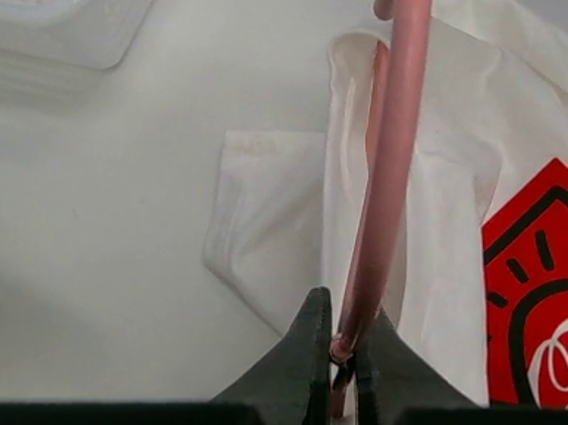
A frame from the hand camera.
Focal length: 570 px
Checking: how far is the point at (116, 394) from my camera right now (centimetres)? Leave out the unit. 37.1
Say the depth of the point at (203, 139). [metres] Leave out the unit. 0.435
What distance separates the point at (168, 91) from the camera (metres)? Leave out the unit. 0.459
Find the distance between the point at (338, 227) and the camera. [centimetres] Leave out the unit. 23.8
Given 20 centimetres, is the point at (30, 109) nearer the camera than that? No.
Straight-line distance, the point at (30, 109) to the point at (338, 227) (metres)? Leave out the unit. 0.337
